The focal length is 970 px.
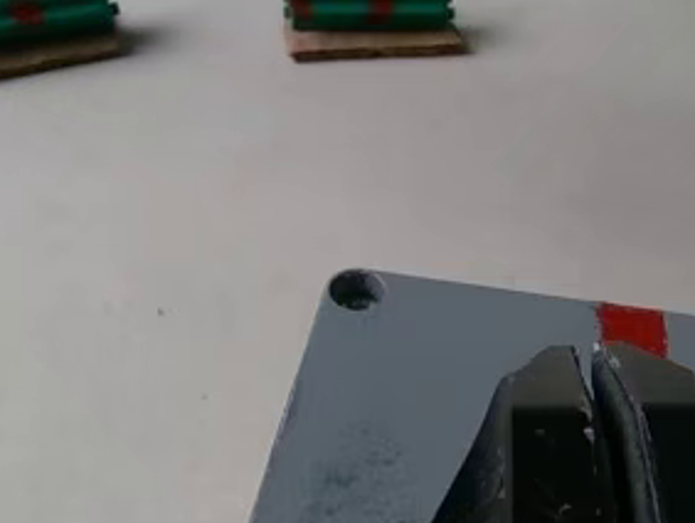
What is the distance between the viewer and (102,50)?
0.910ft

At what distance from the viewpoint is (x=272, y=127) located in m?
0.259

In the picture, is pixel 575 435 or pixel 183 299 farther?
pixel 183 299

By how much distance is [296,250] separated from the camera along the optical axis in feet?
0.738

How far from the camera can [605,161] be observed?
0.816 ft

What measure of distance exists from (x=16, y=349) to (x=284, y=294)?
5.4cm

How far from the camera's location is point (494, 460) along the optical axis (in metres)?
0.079

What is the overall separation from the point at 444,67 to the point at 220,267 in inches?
3.87

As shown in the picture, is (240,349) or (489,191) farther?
(489,191)

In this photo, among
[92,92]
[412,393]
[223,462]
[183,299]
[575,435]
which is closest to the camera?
[575,435]

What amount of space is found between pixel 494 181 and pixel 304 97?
59 millimetres

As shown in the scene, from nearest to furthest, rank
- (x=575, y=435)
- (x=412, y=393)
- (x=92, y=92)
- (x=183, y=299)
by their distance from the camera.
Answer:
(x=575, y=435), (x=412, y=393), (x=183, y=299), (x=92, y=92)

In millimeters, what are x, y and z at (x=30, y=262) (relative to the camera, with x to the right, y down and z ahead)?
(-67, 0, 222)

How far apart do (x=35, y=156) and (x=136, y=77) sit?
0.039 m

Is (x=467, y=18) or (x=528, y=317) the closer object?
(x=528, y=317)

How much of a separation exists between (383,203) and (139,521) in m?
0.096

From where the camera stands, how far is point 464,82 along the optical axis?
0.898 feet

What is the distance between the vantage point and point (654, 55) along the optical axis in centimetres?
28.5

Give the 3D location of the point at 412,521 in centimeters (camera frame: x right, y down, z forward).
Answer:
(0.7, 3.0, 11.1)

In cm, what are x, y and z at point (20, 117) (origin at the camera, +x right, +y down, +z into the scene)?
(-8.1, -3.6, 26.1)

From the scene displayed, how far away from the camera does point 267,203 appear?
0.776 feet

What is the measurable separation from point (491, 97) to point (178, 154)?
0.279 ft

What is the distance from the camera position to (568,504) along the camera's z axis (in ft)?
0.222
